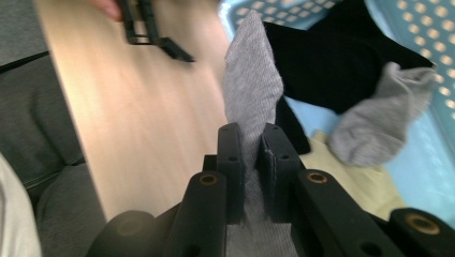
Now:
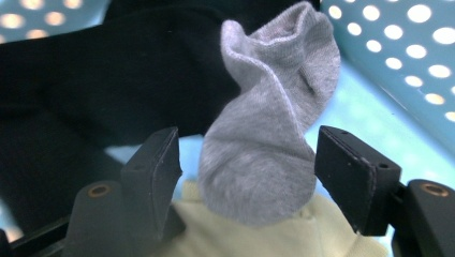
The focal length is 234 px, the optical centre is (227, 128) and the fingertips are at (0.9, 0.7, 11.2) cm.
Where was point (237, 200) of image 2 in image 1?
[346, 149]
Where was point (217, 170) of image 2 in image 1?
[344, 130]
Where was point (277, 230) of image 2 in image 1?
[361, 171]
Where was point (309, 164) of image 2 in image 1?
[401, 143]
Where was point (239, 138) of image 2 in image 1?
[371, 118]
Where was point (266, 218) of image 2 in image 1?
[360, 163]
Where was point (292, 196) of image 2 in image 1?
[379, 157]
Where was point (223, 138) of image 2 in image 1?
[362, 115]
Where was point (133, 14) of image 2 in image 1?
[330, 33]
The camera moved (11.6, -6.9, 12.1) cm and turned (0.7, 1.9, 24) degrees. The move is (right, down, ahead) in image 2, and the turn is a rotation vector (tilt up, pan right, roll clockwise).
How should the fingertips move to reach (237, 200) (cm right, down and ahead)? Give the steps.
Match in image 1: (346, 149)
Lens distortion: small
Corrected for the turn = (346, 149) rotated by (-0.7, -1.9, -24) degrees = (335, 104)
Parallax in x = 335 - 237 = 98 px
Pixels from centre = 335 - 227 = 108 px
Depth = (focal length * move right - pixels from centre * move ahead) / parallax = (234 * 11.6 - 108 * 12.1) / 98 = (2714.4 - 1306.8) / 98 = 1407.6 / 98 = 14.4 cm
Right of the camera = (x - centre x) * depth / focal length = (237 - 227) * 14.4 / 234 = 0.6 cm
Down from the camera = (y - centre y) * depth / focal length = (200 - 128) * 14.4 / 234 = 4.4 cm
From the fingertips = (right, down, depth) - fingertips = (0.6, 4.4, 14.4) - (0.9, 0.7, 11.2) = (-0.3, 3.7, 3.2) cm
Would closing now pinch that exact spot? no
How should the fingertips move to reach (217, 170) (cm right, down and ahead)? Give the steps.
Match in image 1: (344, 130)
Lens distortion: small
Corrected for the turn = (344, 130) rotated by (-0.7, -1.9, -24) degrees = (326, 87)
Parallax in x = 326 - 217 = 109 px
Pixels from centre = 326 - 227 = 99 px
Depth = (focal length * move right - pixels from centre * move ahead) / parallax = (234 * 11.6 - 99 * 12.1) / 109 = (2714.4 - 1197.9) / 109 = 1516.5 / 109 = 13.9 cm
Right of the camera = (x - centre x) * depth / focal length = (217 - 227) * 13.9 / 234 = -0.6 cm
Down from the camera = (y - centre y) * depth / focal length = (170 - 128) * 13.9 / 234 = 2.5 cm
From the fingertips = (right, down, depth) - fingertips = (-0.6, 2.5, 13.9) - (0.9, 0.7, 11.2) = (-1.5, 1.8, 2.7) cm
Would closing now pinch that exact spot? no
